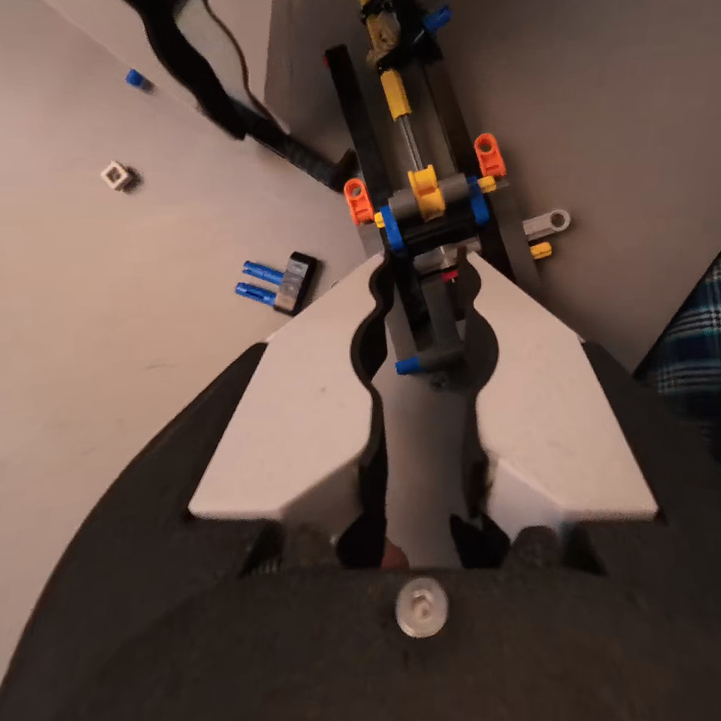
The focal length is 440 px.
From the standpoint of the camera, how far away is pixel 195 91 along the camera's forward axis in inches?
5.16

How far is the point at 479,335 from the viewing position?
98mm

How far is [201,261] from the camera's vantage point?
0.576ft

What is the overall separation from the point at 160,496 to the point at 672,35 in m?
0.204

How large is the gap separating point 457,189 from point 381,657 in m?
0.117

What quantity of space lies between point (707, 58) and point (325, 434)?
0.603ft

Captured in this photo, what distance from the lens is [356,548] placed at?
0.172 meters

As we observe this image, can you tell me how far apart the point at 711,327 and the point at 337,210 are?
142 mm

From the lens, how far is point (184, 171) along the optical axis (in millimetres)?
173

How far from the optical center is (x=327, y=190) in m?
0.163

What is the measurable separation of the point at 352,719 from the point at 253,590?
0.67 inches

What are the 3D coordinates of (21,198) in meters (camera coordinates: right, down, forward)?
(-0.131, -0.067, 0.188)

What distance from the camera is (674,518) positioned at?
59 millimetres

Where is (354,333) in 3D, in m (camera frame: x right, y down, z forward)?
(0.000, -0.007, 0.098)

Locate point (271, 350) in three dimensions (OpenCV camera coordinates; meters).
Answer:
(-0.018, -0.003, 0.096)

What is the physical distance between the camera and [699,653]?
0.149ft

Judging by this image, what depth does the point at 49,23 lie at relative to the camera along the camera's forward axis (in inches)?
7.05
